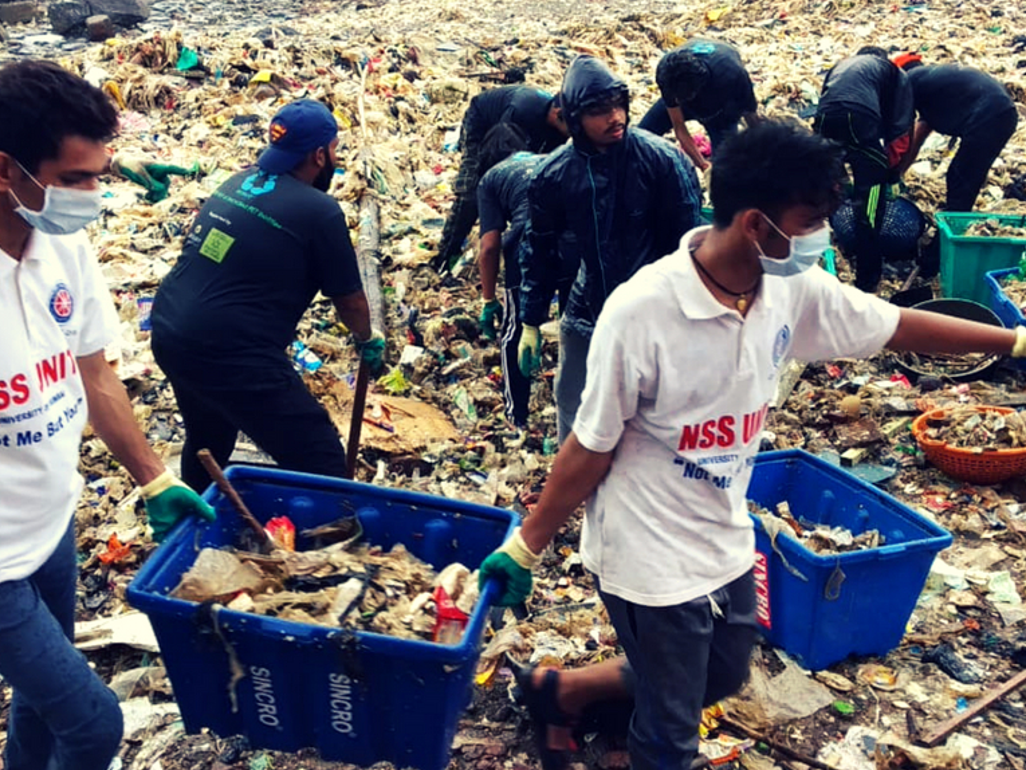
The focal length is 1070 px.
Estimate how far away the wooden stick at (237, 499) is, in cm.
281.1
